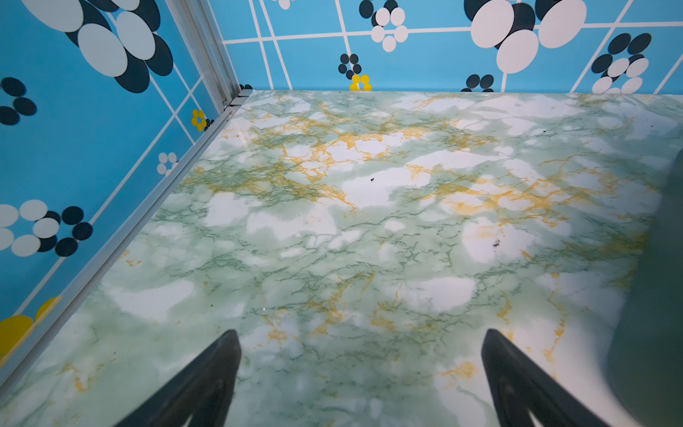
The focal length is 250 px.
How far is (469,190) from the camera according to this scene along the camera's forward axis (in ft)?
0.77

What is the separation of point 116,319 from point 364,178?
226mm

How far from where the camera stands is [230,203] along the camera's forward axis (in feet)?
0.84

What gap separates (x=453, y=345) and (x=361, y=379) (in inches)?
2.45

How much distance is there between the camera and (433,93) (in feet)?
1.16

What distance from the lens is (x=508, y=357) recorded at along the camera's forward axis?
7.6 cm

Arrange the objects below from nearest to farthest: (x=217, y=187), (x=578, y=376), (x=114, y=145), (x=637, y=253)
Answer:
(x=578, y=376)
(x=637, y=253)
(x=217, y=187)
(x=114, y=145)

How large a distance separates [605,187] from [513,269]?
0.14 m

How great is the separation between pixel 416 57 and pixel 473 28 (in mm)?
83

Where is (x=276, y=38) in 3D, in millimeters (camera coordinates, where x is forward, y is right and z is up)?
(381, -101, 256)

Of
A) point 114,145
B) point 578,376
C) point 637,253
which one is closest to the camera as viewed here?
point 578,376

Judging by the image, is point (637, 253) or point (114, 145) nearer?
point (637, 253)

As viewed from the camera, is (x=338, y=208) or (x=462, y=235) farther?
(x=338, y=208)

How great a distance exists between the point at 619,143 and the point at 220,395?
41.2cm

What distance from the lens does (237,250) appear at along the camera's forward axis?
0.22m

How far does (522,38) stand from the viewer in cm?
32.7

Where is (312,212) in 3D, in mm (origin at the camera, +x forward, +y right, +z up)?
(239, -26, 2)

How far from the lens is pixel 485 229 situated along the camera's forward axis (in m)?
0.21

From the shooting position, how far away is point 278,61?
404mm

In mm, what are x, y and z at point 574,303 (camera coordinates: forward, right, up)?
(165, 162, -59)

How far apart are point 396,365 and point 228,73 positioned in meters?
0.47

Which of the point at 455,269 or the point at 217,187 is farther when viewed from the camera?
the point at 217,187

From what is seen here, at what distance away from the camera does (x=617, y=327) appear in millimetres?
154
